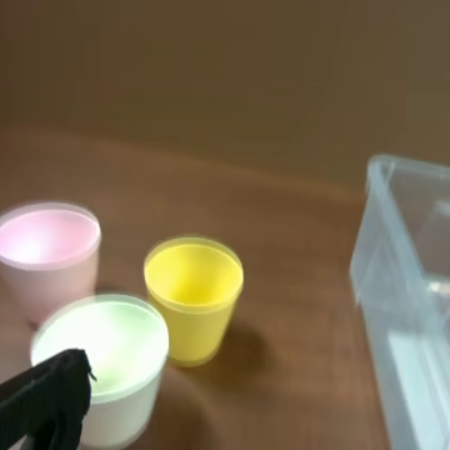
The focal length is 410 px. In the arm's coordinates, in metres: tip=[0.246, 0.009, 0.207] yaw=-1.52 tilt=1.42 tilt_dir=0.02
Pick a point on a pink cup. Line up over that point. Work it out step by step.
Pink cup: pixel (43, 235)
Spot straight below the gripper: below the image
Error right in the image: about -0.174 m
Error up in the image: about 0.213 m
Image right, in the arm's axes = (cos(yaw), sin(yaw)) = (cos(-1.52), sin(-1.52)) = (0.051, -0.999)
Image up, in the arm's axes = (-sin(yaw), cos(yaw)) = (0.999, 0.051)
Move = error right * image right + error up * image up = -0.174 * (0.051, -0.999) + 0.213 * (0.999, 0.051) = (0.204, 0.185) m
Target = tip + move = (0.246, 0.009) + (0.204, 0.185) = (0.450, 0.194) m
Distance to move = sqrt(0.204^2 + 0.185^2) = 0.275 m
Lined up before moving (within 0.02 m)? 0.275 >= 0.02, so no
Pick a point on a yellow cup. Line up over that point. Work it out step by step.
Yellow cup: pixel (193, 266)
Spot straight below the gripper: below the image
Error right in the image: about -0.048 m
Error up in the image: about 0.213 m
Image right, in the arm's axes = (cos(yaw), sin(yaw)) = (cos(-1.52), sin(-1.52)) = (0.051, -0.999)
Image up, in the arm's axes = (-sin(yaw), cos(yaw)) = (0.999, 0.051)
Move = error right * image right + error up * image up = -0.048 * (0.051, -0.999) + 0.213 * (0.999, 0.051) = (0.210, 0.059) m
Target = tip + move = (0.246, 0.009) + (0.210, 0.059) = (0.456, 0.068) m
Distance to move = sqrt(0.210^2 + 0.059^2) = 0.218 m
Lined up before moving (within 0.02 m)? 0.218 >= 0.02, so no
